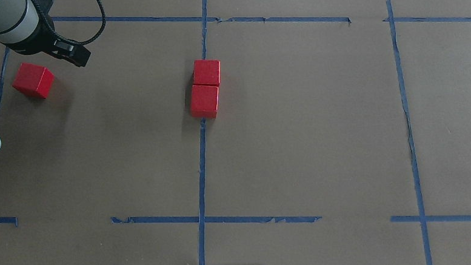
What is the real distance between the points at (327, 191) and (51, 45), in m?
0.538
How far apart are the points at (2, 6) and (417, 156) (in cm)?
73.7
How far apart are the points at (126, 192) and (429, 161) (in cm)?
56.6
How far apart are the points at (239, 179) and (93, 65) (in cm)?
36.8
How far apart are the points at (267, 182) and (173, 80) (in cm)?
26.9
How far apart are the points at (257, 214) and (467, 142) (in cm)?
42.7
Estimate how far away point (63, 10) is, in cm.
90.0
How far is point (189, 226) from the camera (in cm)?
75.3
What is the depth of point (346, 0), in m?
0.920
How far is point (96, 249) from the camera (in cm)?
73.7
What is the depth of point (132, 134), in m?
0.811
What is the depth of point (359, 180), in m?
0.785
